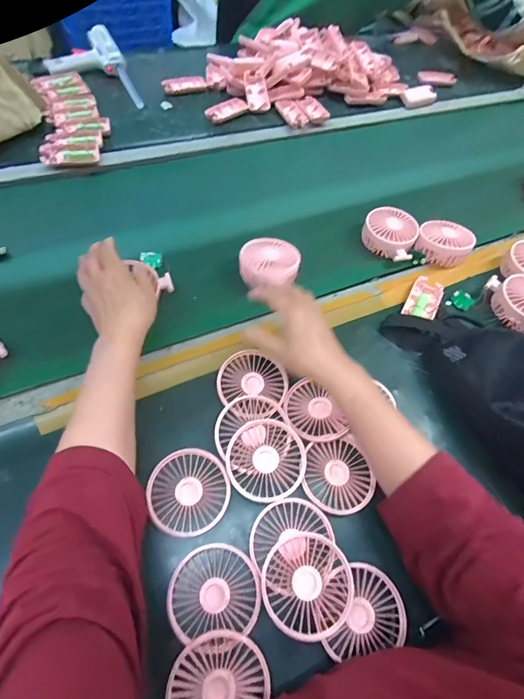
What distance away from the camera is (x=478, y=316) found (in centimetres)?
58.5

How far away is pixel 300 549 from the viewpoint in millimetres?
394

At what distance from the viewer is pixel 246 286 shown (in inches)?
22.02

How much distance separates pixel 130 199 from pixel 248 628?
0.68 meters

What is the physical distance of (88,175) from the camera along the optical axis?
2.174 ft

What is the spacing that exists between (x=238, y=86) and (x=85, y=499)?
0.85 m

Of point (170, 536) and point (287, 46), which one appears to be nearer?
point (170, 536)

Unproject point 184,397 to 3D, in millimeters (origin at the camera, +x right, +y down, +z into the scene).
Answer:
(-97, 59, 474)

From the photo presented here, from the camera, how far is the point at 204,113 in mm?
783

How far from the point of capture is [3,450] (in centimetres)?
42.5

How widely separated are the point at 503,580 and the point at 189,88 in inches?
38.85

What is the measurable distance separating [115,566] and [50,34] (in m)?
2.73

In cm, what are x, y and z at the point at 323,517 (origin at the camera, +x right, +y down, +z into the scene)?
(6.6, 18.1, 41.2)

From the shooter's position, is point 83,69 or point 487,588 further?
point 83,69

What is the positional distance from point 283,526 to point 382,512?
11.3 centimetres

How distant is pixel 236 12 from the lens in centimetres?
100.0

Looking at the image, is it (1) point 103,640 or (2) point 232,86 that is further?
(2) point 232,86

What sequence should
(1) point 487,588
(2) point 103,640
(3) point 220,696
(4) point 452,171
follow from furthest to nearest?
(4) point 452,171, (3) point 220,696, (1) point 487,588, (2) point 103,640

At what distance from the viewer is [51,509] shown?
0.27 m

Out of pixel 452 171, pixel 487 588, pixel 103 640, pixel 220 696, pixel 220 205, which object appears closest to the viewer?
pixel 103 640

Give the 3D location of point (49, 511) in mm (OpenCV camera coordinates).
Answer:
(-150, 114, 270)

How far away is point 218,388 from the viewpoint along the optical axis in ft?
1.56

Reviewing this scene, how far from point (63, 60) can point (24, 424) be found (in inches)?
32.01
